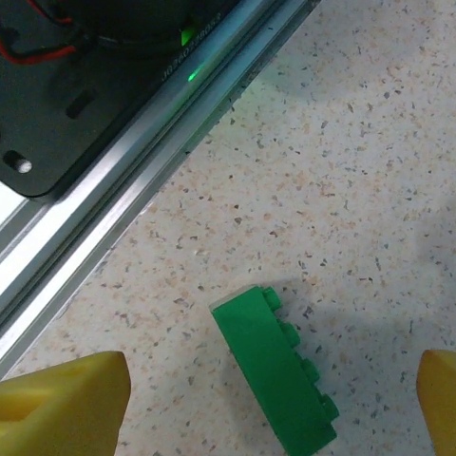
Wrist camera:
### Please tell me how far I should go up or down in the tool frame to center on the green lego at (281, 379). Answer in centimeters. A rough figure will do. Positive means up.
-4

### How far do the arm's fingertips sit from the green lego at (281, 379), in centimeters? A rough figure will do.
5

